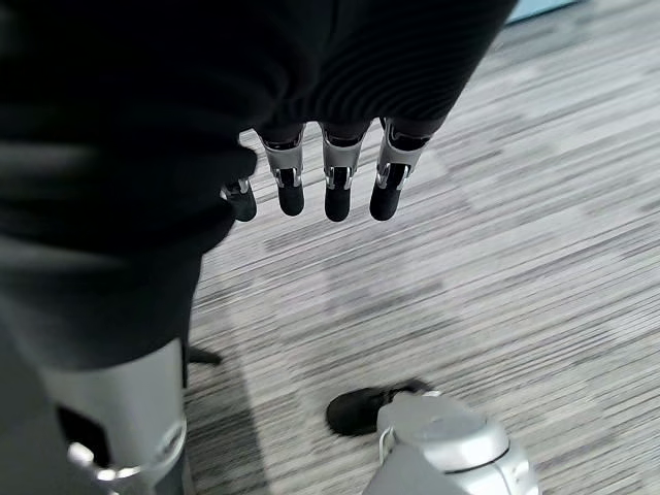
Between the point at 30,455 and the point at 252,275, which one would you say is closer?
the point at 30,455

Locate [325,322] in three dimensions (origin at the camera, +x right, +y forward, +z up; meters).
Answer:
(0.020, 0.596, -0.106)

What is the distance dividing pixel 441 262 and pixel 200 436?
0.525 metres

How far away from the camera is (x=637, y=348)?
514 mm

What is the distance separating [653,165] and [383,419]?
758mm

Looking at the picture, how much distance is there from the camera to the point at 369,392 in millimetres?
535

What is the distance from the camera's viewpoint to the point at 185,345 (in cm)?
6.6

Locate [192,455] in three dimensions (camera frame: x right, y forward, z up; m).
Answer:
(-0.204, 0.546, -0.318)

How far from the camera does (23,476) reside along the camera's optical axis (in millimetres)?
206

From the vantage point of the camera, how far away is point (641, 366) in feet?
1.654

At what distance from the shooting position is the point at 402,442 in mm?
237

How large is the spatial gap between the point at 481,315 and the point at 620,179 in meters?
0.389

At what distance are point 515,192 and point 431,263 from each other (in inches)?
8.77

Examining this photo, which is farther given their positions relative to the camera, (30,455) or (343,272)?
(343,272)

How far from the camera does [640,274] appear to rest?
552mm

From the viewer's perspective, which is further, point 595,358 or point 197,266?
point 595,358

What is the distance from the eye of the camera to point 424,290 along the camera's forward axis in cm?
59.2

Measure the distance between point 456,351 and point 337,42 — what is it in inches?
22.47

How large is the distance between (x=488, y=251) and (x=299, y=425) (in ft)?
1.495

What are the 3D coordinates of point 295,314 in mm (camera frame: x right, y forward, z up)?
(-36, 609, -93)

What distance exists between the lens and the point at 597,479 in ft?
1.519

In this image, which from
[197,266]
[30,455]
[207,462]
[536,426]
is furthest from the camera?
[207,462]

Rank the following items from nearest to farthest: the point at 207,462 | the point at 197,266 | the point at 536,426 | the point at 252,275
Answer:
the point at 197,266 < the point at 536,426 < the point at 207,462 < the point at 252,275
